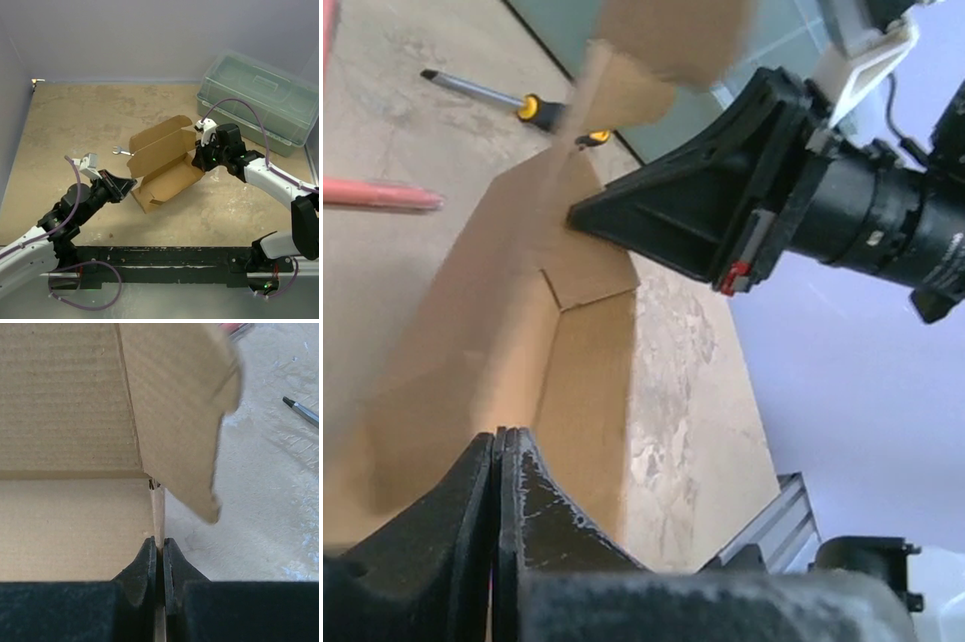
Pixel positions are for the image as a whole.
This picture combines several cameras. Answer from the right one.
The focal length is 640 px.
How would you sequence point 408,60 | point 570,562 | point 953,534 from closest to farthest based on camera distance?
point 570,562 → point 408,60 → point 953,534

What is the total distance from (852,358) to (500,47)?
514 millimetres

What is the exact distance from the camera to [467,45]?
452mm

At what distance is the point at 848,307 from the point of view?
773 millimetres

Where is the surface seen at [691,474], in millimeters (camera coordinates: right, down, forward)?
(40, 136, 578)

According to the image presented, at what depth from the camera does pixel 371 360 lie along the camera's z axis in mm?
304

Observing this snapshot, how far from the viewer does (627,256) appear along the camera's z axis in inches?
14.28

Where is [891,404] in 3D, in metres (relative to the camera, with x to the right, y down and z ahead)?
(0.268, 0.093, 0.761)

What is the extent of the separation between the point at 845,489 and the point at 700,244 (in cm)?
55.1

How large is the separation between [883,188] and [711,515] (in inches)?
14.58

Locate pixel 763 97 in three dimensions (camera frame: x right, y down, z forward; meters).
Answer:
(0.053, -0.101, 0.305)

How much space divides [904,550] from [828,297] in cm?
35.6

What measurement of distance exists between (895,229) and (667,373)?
1.008ft

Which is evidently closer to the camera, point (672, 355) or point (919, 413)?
point (672, 355)

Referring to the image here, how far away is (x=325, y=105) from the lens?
0.321m

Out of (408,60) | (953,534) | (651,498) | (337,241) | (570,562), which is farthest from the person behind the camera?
(953,534)

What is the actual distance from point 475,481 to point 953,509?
74.7cm

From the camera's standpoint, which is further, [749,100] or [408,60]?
[408,60]

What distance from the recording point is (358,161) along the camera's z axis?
0.331m

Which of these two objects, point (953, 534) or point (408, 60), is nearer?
point (408, 60)

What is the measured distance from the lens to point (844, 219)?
31.1 cm

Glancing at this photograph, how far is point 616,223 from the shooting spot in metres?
0.338

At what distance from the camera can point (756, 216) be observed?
30.7cm
